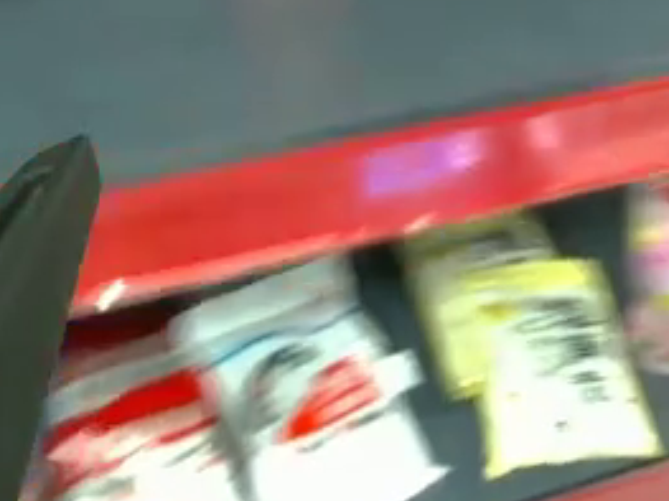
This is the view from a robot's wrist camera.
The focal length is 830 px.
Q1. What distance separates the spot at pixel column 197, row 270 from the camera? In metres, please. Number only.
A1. 0.311

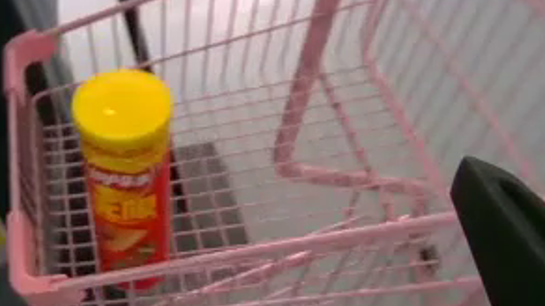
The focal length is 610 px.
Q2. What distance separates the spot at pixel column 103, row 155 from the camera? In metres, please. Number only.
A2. 0.412

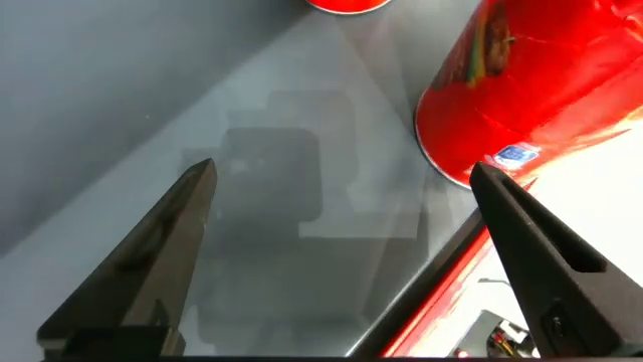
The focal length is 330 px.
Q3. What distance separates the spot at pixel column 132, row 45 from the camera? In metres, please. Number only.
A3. 0.181

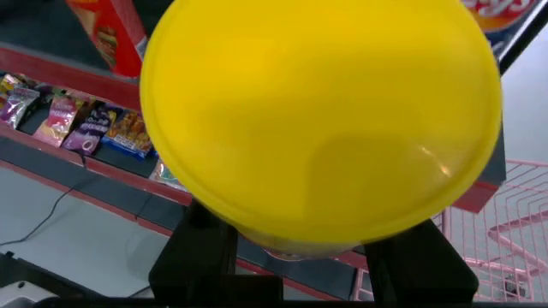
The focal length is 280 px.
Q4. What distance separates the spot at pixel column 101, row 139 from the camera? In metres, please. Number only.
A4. 0.840

